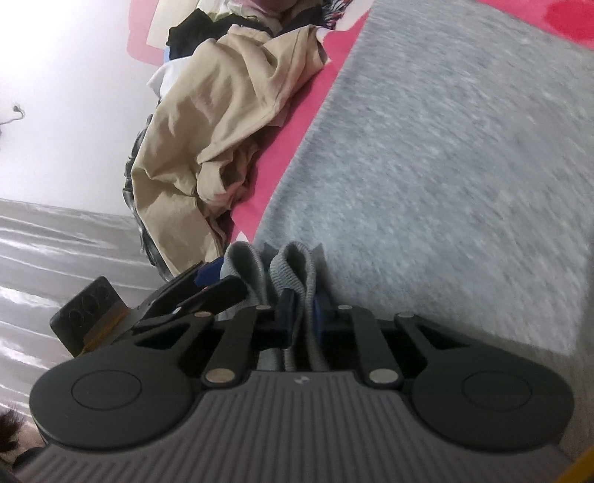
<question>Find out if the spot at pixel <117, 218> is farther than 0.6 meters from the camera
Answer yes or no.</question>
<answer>Yes.</answer>
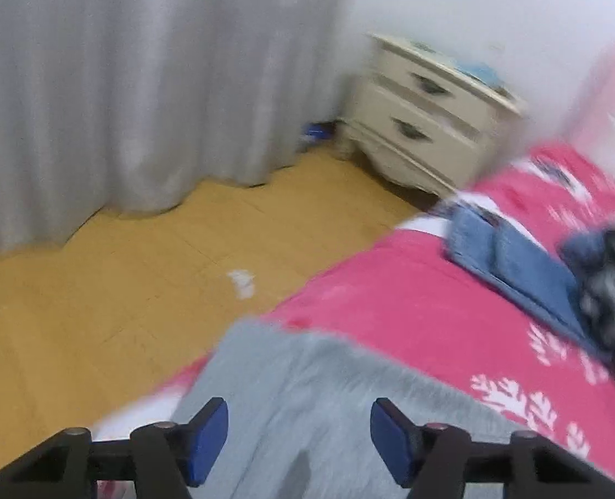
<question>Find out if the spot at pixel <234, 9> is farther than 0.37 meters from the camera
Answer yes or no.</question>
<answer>Yes.</answer>
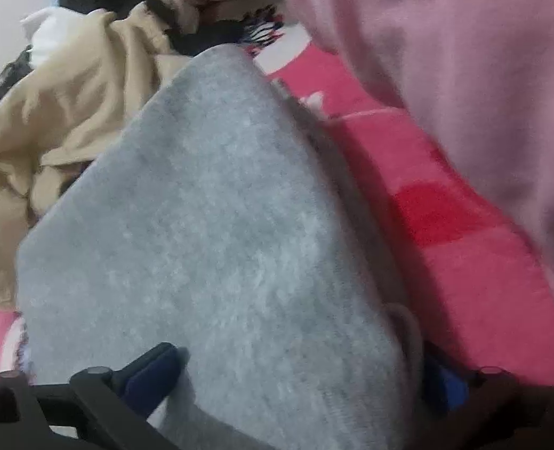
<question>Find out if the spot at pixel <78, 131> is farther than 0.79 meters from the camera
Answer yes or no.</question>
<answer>No.</answer>
